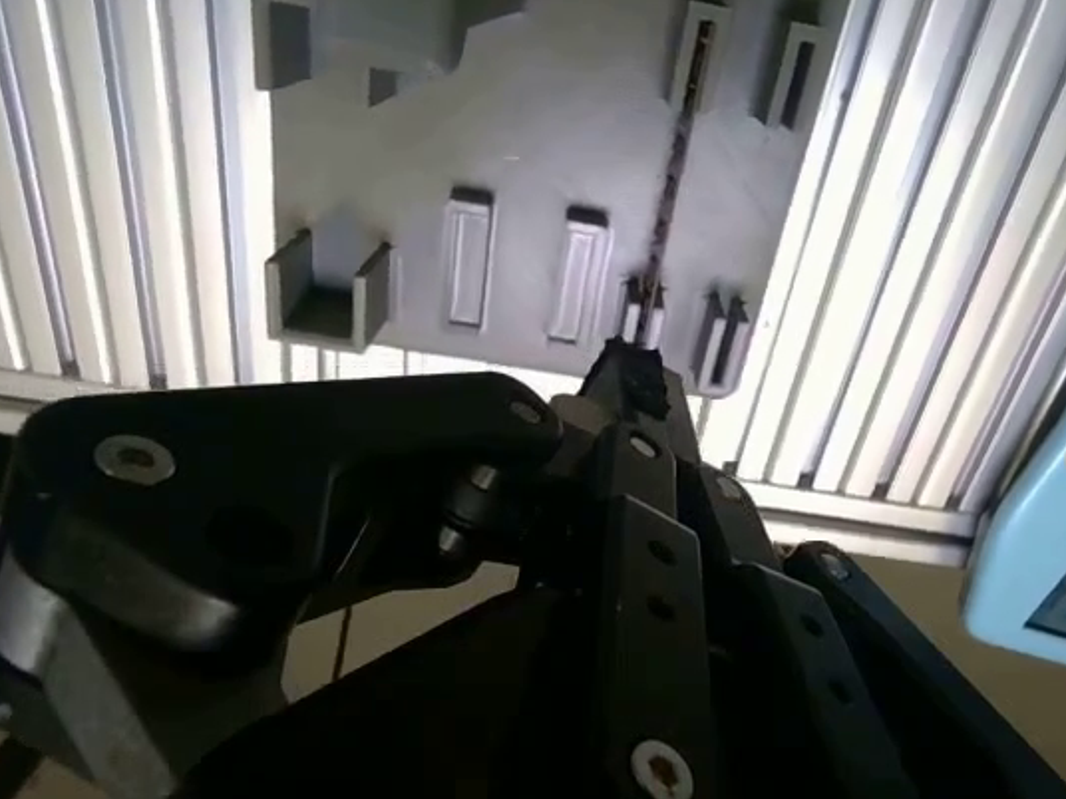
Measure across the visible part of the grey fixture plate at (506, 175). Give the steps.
Real span ≈ 20.9 cm
Edge pixels: (275, 173), (796, 173)
Apparent span = 796 − 275 = 521 px
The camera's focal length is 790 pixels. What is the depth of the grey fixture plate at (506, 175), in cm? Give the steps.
Distance from the camera = focal length × real span / apparent span = 790 × 20.9 / 521 = 31.7 cm
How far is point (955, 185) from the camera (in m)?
0.323
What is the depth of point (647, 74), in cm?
29.4
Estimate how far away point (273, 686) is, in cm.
6.9
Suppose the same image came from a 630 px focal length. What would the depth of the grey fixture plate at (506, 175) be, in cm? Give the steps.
Distance from the camera = focal length × real span / apparent span = 630 × 20.9 / 521 = 25.3 cm
